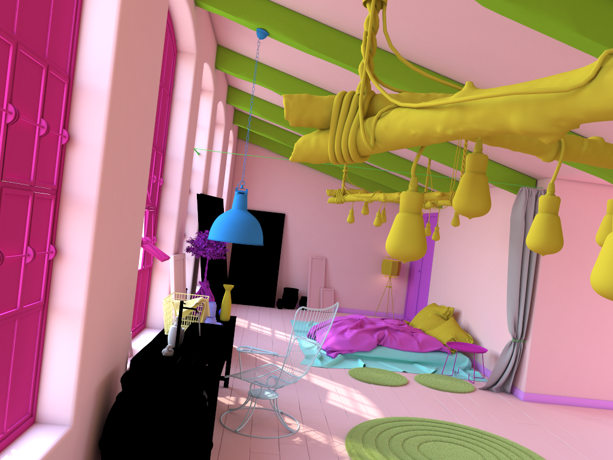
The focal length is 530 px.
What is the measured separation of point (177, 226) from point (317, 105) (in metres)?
4.21

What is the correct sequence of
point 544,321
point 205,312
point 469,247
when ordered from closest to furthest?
point 205,312 < point 544,321 < point 469,247

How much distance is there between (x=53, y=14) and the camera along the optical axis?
97.7 inches

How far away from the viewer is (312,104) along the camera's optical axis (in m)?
1.42

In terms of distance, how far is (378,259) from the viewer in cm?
1286

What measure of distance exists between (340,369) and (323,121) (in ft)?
21.0

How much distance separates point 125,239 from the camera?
3.43m

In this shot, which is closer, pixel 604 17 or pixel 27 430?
pixel 27 430

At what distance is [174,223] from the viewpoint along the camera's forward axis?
5389 mm

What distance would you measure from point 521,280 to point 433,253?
4266mm

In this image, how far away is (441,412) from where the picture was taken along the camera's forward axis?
19.9 ft

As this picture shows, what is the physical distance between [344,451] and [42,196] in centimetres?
334

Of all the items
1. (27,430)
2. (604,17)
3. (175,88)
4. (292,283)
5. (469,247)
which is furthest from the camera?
(292,283)

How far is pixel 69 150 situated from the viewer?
2.79 meters

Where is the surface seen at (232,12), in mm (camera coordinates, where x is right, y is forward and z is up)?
(-678, 4870, 2052)

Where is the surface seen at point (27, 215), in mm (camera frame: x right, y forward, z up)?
(-1292, 2456, 96)

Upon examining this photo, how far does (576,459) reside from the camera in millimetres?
5116

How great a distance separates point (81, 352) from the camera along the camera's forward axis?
2.82 meters

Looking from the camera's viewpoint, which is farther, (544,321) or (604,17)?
(544,321)

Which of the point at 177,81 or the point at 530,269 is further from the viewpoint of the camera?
the point at 530,269

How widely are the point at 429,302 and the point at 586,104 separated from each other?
10566 mm

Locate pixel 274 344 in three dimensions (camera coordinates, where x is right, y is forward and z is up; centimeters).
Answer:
(-51, 849, -174)

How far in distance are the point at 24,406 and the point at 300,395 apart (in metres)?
3.76
